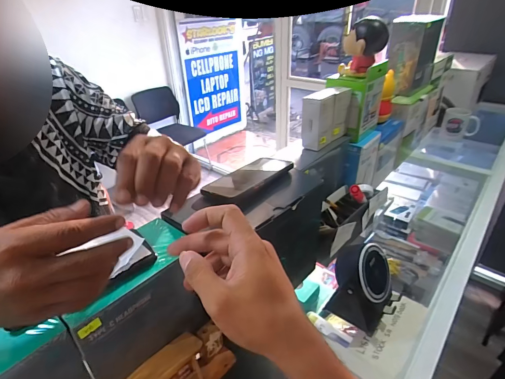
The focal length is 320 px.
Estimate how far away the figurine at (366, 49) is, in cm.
66.7
